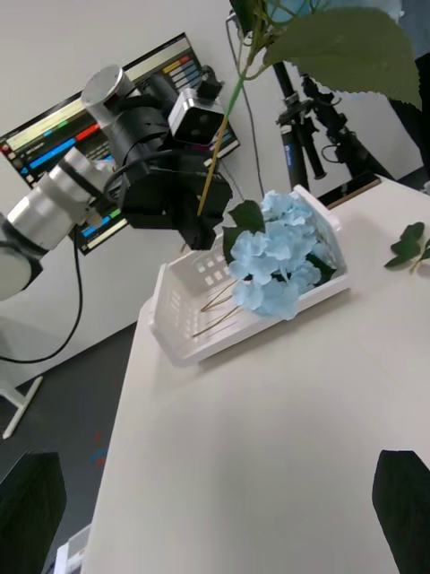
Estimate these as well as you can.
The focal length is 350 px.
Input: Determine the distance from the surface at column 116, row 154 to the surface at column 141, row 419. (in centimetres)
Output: 45.0 centimetres
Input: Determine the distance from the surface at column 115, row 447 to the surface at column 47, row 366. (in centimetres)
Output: 278.8 centimetres
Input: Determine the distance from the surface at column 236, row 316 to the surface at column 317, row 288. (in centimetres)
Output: 19.0 centimetres
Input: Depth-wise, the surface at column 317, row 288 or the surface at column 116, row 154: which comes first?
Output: the surface at column 116, row 154
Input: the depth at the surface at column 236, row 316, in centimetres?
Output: 70.5 centimetres
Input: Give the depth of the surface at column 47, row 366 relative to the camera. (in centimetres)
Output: 306.6 centimetres
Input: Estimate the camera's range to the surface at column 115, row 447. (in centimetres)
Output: 61.1 centimetres
